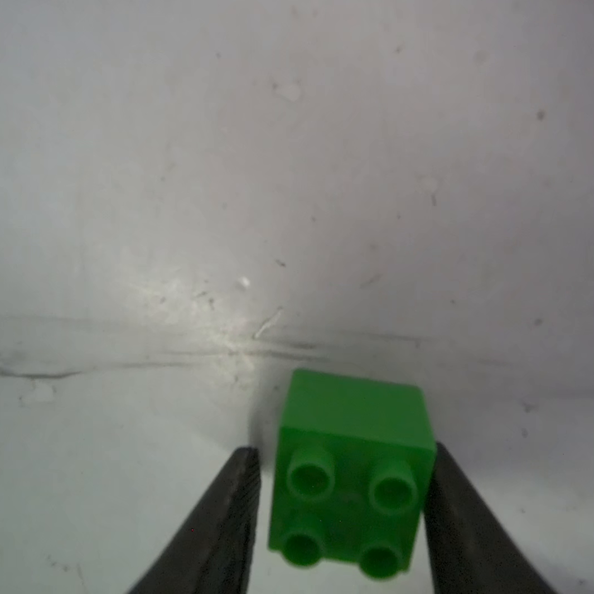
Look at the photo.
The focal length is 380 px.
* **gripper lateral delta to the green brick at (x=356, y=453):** Right: 0.3 cm
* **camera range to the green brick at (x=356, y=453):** 7.4 cm
